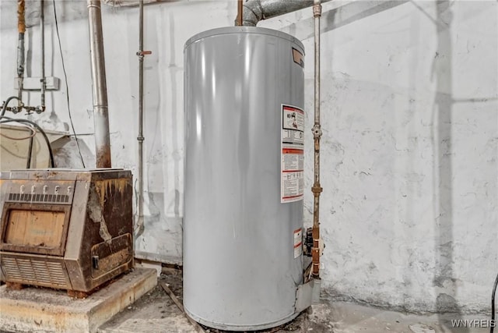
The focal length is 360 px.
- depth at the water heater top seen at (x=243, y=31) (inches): 58
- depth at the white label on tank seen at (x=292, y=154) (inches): 62
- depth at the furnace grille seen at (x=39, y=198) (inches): 66
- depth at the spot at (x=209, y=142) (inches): 60
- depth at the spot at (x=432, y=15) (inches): 78
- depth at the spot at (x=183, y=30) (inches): 93
